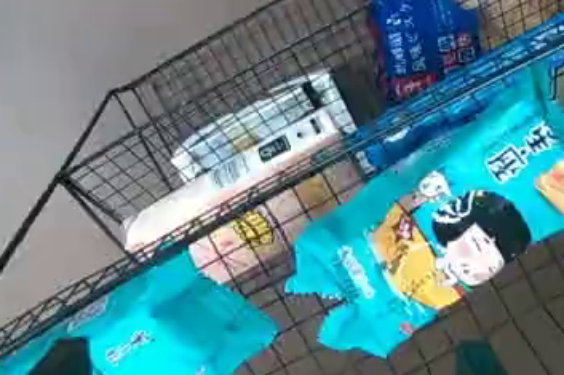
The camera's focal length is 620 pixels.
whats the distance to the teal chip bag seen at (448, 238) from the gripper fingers 7.2cm
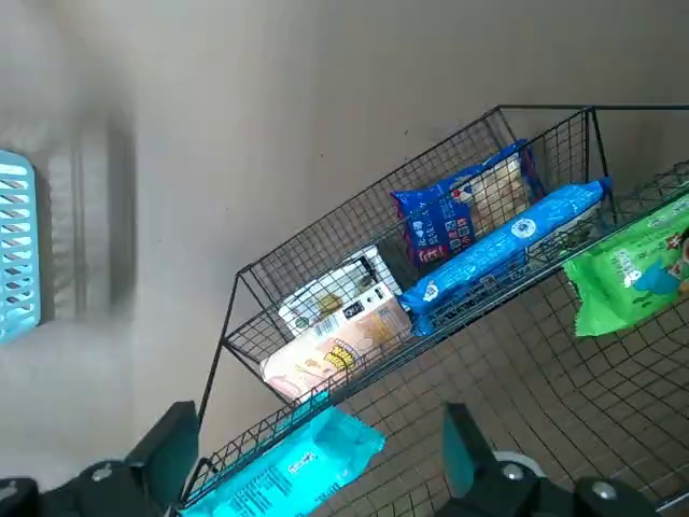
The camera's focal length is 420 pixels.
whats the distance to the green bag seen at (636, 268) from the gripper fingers 17.7cm
